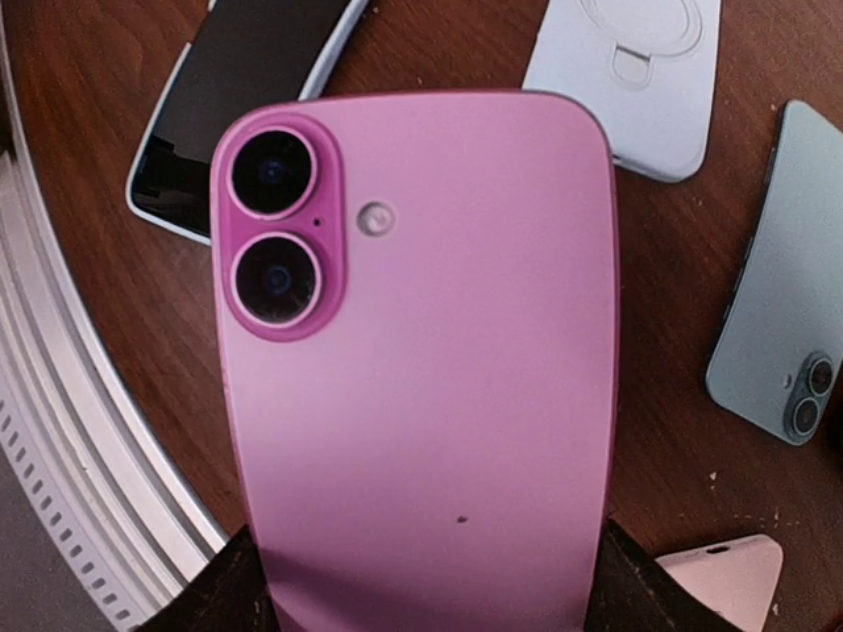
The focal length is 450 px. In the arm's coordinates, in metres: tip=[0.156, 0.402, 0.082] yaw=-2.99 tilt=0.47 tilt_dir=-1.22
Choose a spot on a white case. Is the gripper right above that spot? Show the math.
White case: at (636, 59)
Going straight down, the gripper lands at: (435, 552)
Gap right in the picture: about 0.077 m
Gap up in the picture: about 0.154 m
Picture right, in the arm's axes = (cos(yaw), sin(yaw)) = (cos(-2.99), sin(-2.99)) = (-0.989, -0.151)
Picture up, in the arm's axes = (-sin(yaw), cos(yaw)) = (0.151, -0.989)
Move = gap right * picture right + gap up * picture up = 0.077 * (-0.989, -0.151) + 0.154 * (0.151, -0.989) = (-0.053, -0.164) m
Target = tip + move = (0.156, 0.402) + (-0.053, -0.164) = (0.103, 0.238) m
Distance to move = sqrt((-0.053)^2 + (-0.164)^2) = 0.172 m
Lined up (within 0.02 m)? 0.172 >= 0.02, so no
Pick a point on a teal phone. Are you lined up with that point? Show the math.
Teal phone: at (773, 368)
Going straight down, the gripper lands at: (435, 552)
Gap right in the picture: about 0.132 m
Gap up in the picture: about 0.032 m
Picture right, in the arm's axes = (cos(yaw), sin(yaw)) = (cos(-2.99), sin(-2.99)) = (-0.989, -0.151)
Picture up, in the arm's axes = (-sin(yaw), cos(yaw)) = (0.151, -0.989)
Move = gap right * picture right + gap up * picture up = 0.132 * (-0.989, -0.151) + 0.032 * (0.151, -0.989) = (-0.126, -0.052) m
Target = tip + move = (0.156, 0.402) + (-0.126, -0.052) = (0.030, 0.350) m
Distance to move = sqrt((-0.126)^2 + (-0.052)^2) = 0.136 m
Lined up (within 0.02 m)? 0.136 >= 0.02, so no
